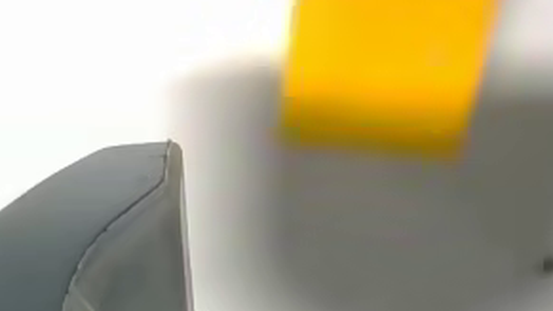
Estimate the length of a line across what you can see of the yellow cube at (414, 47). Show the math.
Physical span ≈ 4.1 cm
Edge pixels: (287, 34), (488, 55)
Span in pixels = √((488 - 287)² + (55 - 34)²) = 202 px
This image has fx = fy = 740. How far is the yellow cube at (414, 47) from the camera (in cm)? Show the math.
Distance from the camera = focal length · physical span / span in pixels = 740 · 4.1 / 202 = 15.0 cm
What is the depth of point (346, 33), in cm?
15.6
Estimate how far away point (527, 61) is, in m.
0.19
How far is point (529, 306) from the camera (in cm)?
22.4
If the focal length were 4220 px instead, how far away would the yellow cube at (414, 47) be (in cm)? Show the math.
Distance from the camera = focal length · physical span / span in pixels = 4220 · 4.1 / 202 = 85.7 cm
